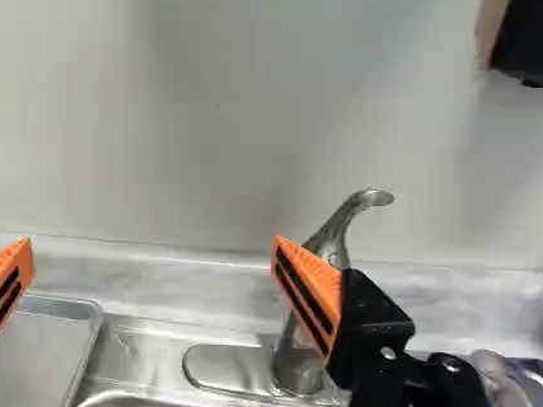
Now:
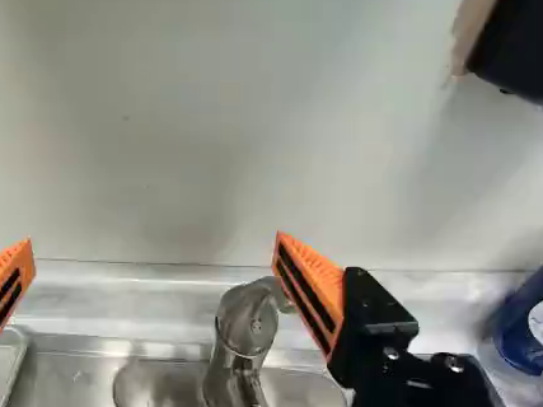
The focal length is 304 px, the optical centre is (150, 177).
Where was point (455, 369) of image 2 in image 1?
on the gripper
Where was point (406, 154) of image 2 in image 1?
[451, 139]
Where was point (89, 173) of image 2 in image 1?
[180, 154]
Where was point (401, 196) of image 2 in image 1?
[451, 181]
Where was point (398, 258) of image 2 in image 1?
[455, 251]
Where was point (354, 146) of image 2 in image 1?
[405, 132]
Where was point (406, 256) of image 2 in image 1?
[462, 248]
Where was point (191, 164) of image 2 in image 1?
[266, 147]
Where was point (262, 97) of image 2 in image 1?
[328, 88]
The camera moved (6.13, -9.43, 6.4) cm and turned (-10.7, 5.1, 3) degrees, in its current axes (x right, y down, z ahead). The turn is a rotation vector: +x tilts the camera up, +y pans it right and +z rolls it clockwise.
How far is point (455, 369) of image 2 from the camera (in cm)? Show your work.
Same point in image 1: it moves with the camera, so can't triangulate
Estimated depth ≈ 9.6 cm
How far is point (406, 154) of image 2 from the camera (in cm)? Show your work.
Same point in image 1: (451, 139)
Lens distortion: too large to triangulate
Estimated depth ≈ 26.0 cm
